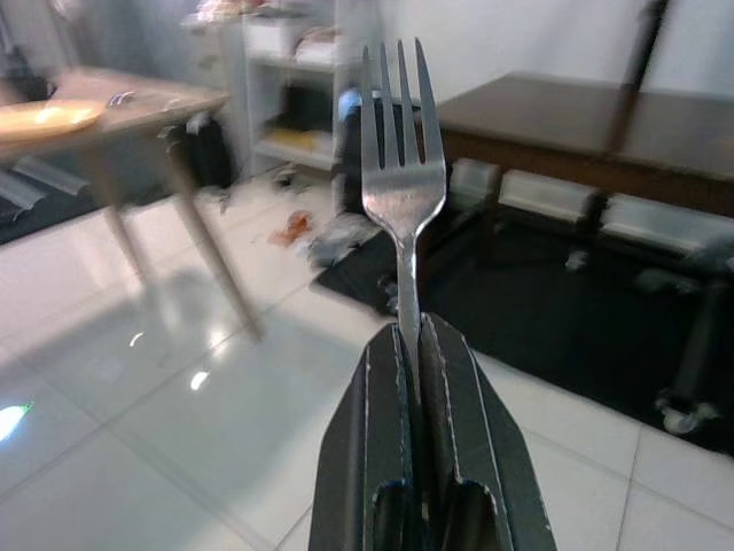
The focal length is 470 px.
[request] Check whether the surface at (x=476, y=366) lies at a greater depth than the surface at (x=537, y=136). Yes or no?
[reply] No
[request] Please tell me the depth of the surface at (x=108, y=86) as seen from the camera.
[reply] Roughly 1031 millimeters
[request] How far off is the surface at (x=180, y=189) from whoever took this picture?
[reply] Roughly 1003 millimeters
[request] Taking the surface at (x=446, y=336) as the reference, how far behind it is the surface at (x=40, y=103) in depth?
[reply] Roughly 801 millimeters
[request] Give me the range from the camera to the surface at (x=400, y=147).
[reply] Roughly 140 millimeters
